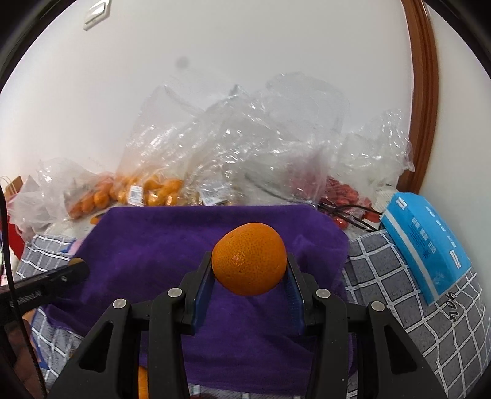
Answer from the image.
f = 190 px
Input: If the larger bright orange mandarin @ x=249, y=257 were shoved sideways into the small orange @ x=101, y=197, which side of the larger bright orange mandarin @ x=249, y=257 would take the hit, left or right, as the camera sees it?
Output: left
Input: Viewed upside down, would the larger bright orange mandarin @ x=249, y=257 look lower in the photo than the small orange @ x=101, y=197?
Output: no
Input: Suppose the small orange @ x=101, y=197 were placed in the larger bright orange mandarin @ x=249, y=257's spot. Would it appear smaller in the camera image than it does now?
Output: no
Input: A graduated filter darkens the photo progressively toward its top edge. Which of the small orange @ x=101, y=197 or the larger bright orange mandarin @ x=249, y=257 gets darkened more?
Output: the small orange
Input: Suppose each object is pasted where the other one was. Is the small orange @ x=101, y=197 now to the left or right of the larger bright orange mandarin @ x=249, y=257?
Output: right
